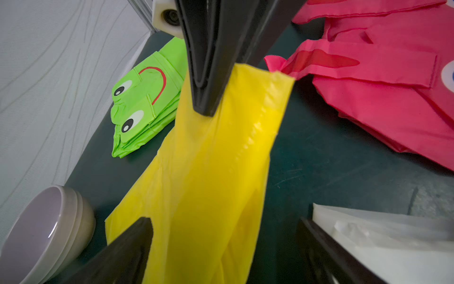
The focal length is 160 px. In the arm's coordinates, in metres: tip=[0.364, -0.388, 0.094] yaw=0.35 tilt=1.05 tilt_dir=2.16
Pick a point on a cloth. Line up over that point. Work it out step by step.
Cloth: pixel (145, 93)
Where the gripper would land: (255, 233)
Gap right in the image ≈ -0.195 m
Gap up in the image ≈ 0.232 m
Image right, in the arm's axes = (cos(yaw), sin(yaw)) = (cos(0.35), sin(0.35)) = (0.939, 0.343)
Image up, in the arm's axes = (-sin(yaw), cos(yaw)) = (-0.343, 0.939)
Move = gap right × image right + gap up × image up = -0.195 × (0.939, 0.343) + 0.232 × (-0.343, 0.939) = (-0.263, 0.151) m
Goal = tip + move = (0.364, -0.388) + (-0.263, 0.151) = (0.101, -0.237) m
Length of the move = √((-0.263)² + 0.151²) = 0.303 m
Lined up before moving (within 0.02 m)? 0.303 ≥ 0.02, so no
